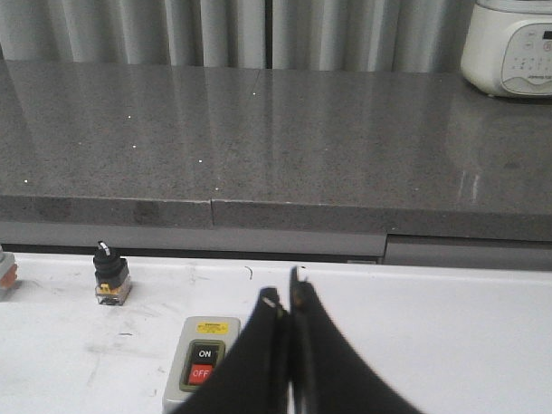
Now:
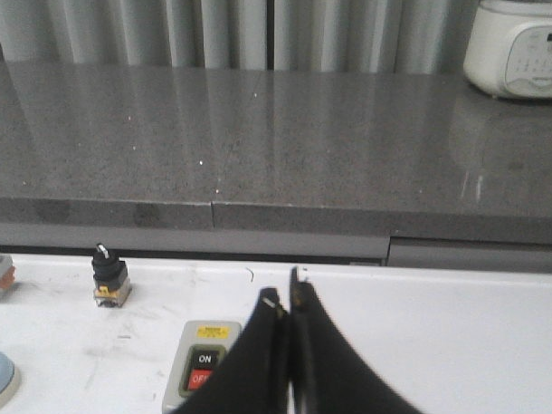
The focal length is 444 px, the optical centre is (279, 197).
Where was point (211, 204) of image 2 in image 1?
[210, 202]
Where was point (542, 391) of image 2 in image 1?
[536, 386]
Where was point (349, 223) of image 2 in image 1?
[347, 221]
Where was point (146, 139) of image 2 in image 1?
[145, 139]
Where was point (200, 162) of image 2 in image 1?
[199, 160]
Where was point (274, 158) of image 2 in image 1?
[273, 157]
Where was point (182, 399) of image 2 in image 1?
[182, 393]
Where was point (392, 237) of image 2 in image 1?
[389, 235]
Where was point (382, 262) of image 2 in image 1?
[379, 260]
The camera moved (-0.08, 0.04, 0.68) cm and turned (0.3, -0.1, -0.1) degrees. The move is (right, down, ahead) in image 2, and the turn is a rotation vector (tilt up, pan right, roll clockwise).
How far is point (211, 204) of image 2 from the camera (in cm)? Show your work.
Same point in image 1: (210, 202)
Lens distortion: small
Without the rotation = (210, 202) rotated by (-0.3, 0.1, 0.1) degrees = (211, 204)
Shift in x = 211 − 211 = 0 px, too small to triangulate
Estimated depth ≈ 53.7 cm
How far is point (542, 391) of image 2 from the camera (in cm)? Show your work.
Same point in image 1: (536, 386)
Lens distortion: small
Without the rotation = (536, 386) rotated by (-0.3, 0.1, 0.1) degrees = (537, 389)
Shift in x = 537 − 542 = -5 px, too small to triangulate
Estimated depth ≈ 42.8 cm
